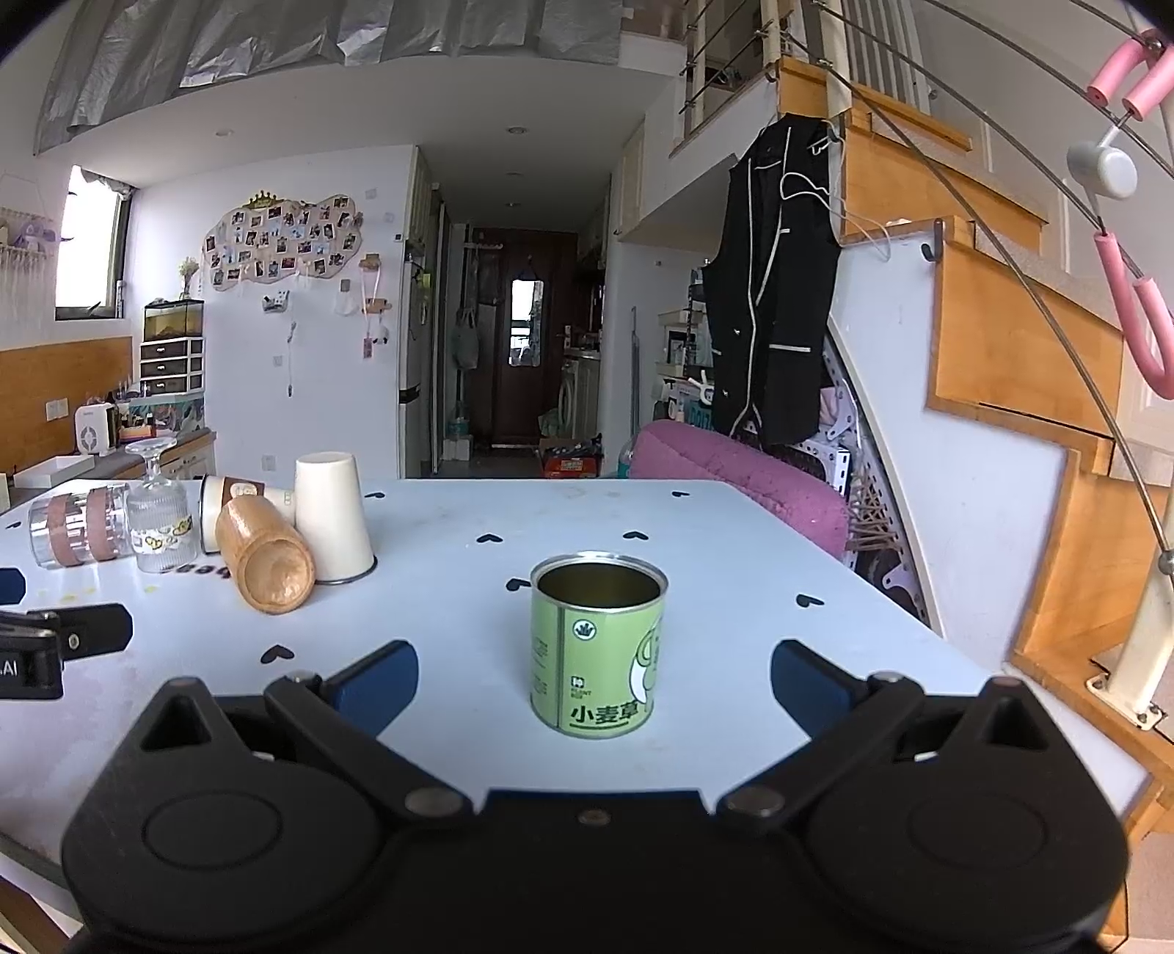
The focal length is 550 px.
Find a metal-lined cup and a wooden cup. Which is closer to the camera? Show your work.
Metal-lined cup: pixel (609, 641), depth ≈ 26.3 cm
Wooden cup: pixel (266, 555), depth ≈ 36.1 cm
Compare the depths: 26.3 < 36.1
Closer to the camera: metal-lined cup
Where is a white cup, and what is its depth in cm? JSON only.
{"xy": [328, 498], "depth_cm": 41.9}
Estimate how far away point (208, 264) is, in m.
2.085
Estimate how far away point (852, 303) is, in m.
0.750
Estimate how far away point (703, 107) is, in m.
1.352
